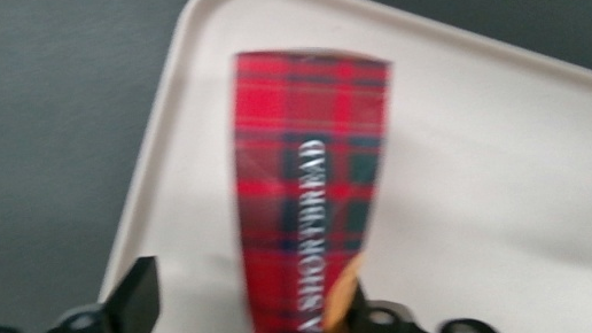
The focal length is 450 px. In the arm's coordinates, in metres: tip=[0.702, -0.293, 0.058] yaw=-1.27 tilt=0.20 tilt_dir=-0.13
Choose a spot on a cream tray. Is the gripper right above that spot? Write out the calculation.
Cream tray: at (499, 191)
Spot straight below the gripper: (239, 269)
Error right in the picture ≈ 0.129 m
Error up in the picture ≈ 0.020 m
Picture right, in the arm's axes = (cos(yaw), sin(yaw)) = (cos(-1.27), sin(-1.27)) = (0.296, -0.955)
Picture up, in the arm's axes = (-sin(yaw), cos(yaw)) = (0.955, 0.296)
Move = error right × picture right + error up × picture up = 0.129 × (0.296, -0.955) + 0.020 × (0.955, 0.296) = (0.057, -0.117) m
New position = tip + move = (0.702, -0.293) + (0.057, -0.117) = (0.759, -0.410) m
Distance to move = √(0.057² + (-0.117)²) = 0.130 m
Lined up (within 0.02 m)? 0.130 ≥ 0.02, so no
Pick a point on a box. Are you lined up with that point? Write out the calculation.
Box: at (310, 191)
Spot straight below the gripper: (239, 269)
Error right in the picture ≈ 0.016 m
Error up in the picture ≈ 0.035 m
Picture right, in the arm's axes = (cos(yaw), sin(yaw)) = (cos(-1.27), sin(-1.27)) = (0.296, -0.955)
Picture up, in the arm's axes = (-sin(yaw), cos(yaw)) = (0.955, 0.296)
Move = error right × picture right + error up × picture up = 0.016 × (0.296, -0.955) + 0.035 × (0.955, 0.296) = (0.038, -0.005) m
New position = tip + move = (0.702, -0.293) + (0.038, -0.005) = (0.740, -0.298) m
Distance to move = √(0.038² + (-0.005)²) = 0.038 m
Lined up (within 0.02 m)? 0.038 ≥ 0.02, so no
